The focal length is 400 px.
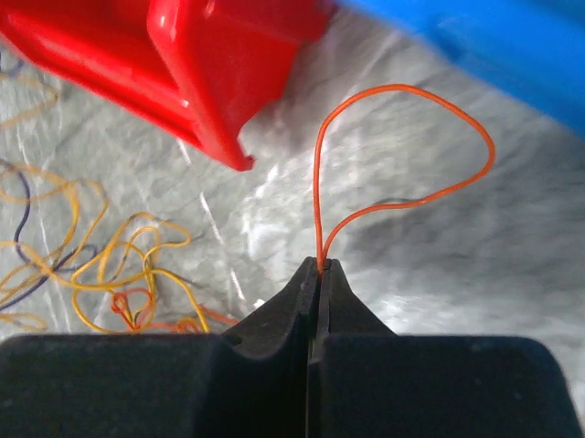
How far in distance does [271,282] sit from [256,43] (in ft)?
0.36

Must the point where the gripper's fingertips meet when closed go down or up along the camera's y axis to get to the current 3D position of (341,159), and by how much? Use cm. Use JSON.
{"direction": "up", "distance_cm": 4.2}

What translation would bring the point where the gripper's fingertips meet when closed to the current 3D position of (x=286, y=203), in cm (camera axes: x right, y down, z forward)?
(-1.3, -2.5, 2.9)

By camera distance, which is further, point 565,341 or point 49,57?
point 49,57

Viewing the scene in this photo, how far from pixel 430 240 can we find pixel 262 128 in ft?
0.28

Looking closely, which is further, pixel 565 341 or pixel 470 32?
pixel 565 341

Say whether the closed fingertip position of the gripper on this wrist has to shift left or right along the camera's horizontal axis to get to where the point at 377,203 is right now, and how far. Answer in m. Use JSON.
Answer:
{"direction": "right", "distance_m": 0.024}

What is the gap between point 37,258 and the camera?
0.874ft

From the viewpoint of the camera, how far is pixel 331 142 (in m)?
0.16

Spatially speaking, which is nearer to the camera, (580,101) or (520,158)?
(580,101)

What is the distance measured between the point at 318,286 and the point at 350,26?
3.93 inches

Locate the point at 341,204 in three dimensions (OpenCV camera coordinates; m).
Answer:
(0.021, -0.006, 0.166)

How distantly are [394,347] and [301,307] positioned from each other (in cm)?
6.4

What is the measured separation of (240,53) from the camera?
0.373ft

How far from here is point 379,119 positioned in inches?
5.92

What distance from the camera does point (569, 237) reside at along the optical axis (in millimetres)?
130

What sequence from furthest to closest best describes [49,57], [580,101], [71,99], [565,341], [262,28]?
[71,99] > [49,57] > [565,341] > [262,28] > [580,101]

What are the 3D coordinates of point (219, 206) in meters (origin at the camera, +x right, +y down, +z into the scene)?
(-0.034, -0.006, 0.194)

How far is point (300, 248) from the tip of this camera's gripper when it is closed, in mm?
32

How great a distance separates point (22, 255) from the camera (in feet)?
0.89

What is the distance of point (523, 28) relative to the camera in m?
0.08

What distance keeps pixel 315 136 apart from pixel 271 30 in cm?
5.4

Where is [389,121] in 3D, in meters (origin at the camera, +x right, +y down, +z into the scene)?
(0.037, -0.037, 0.149)

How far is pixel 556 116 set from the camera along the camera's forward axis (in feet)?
0.34

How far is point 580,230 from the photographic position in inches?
5.02

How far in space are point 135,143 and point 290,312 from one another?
15.2 cm

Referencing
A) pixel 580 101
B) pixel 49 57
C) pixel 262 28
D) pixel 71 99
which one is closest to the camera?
pixel 580 101
